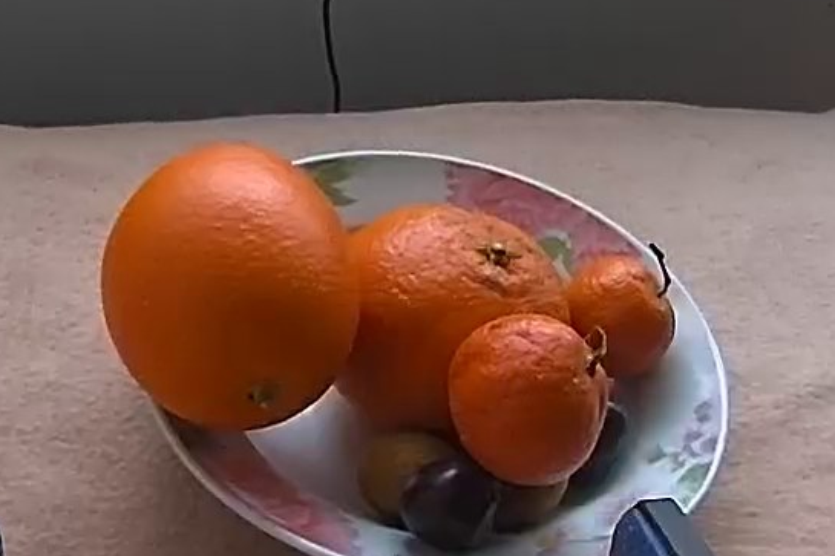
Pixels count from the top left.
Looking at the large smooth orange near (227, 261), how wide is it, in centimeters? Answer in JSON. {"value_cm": 6.0}
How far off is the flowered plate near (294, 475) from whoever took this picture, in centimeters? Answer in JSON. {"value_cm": 25.1}
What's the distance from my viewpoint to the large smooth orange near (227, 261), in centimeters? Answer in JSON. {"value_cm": 21.4}
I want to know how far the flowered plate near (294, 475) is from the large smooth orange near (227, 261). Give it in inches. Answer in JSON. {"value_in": 2.8}
